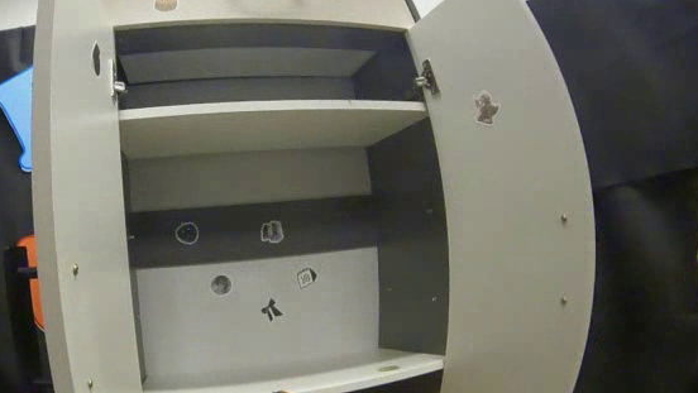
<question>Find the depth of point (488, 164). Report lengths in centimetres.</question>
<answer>55.8cm</answer>
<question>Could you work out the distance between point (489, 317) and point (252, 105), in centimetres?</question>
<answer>47.3cm</answer>
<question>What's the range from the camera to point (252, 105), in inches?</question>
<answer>21.5in</answer>
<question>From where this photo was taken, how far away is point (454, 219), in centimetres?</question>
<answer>62.2cm</answer>
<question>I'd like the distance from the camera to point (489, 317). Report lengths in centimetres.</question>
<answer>53.1cm</answer>
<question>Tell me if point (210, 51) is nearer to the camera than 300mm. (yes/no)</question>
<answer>no</answer>
